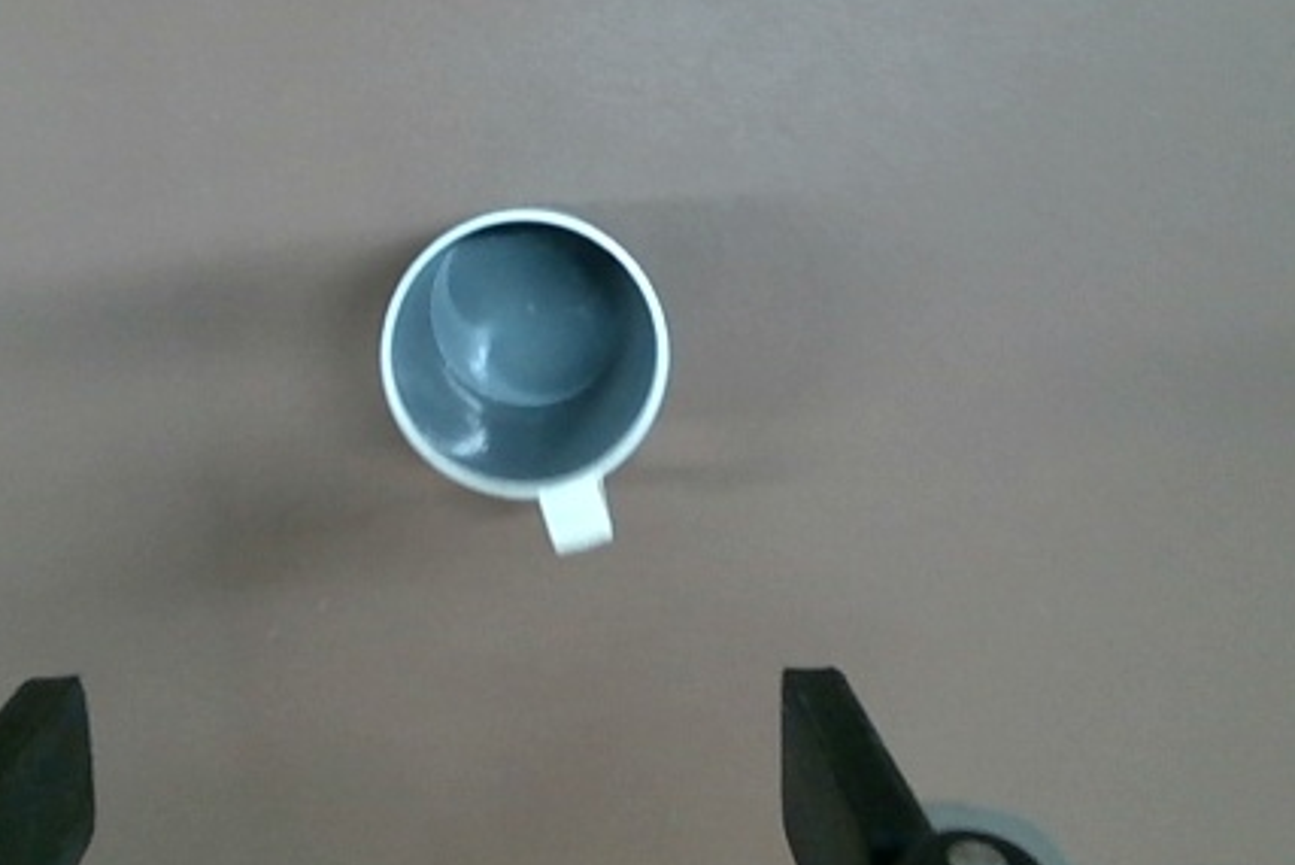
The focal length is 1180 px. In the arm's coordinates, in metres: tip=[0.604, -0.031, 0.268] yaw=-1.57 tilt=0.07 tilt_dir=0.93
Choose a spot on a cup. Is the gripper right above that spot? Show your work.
Cup: pixel (523, 350)
Spot straight below the gripper: (517, 372)
Offset right in the picture: about 0.003 m
Offset up in the picture: about 0.009 m
Picture right, in the arm's axes = (cos(yaw), sin(yaw)) = (cos(-1.57), sin(-1.57)) = (0.001, -1.000)
Picture up, in the arm's axes = (-sin(yaw), cos(yaw)) = (1.000, 0.001)
Move = offset right * picture right + offset up * picture up = 0.003 * (0.001, -1.000) + 0.009 * (1.000, 0.001) = (0.009, -0.003) m
Target = tip + move = (0.604, -0.031) + (0.009, -0.003) = (0.613, -0.034) m
Distance to move = sqrt(0.009^2 + (-0.003)^2) = 0.009 m
Lined up (within 0.02 m)? 0.009 < 0.02, so yes
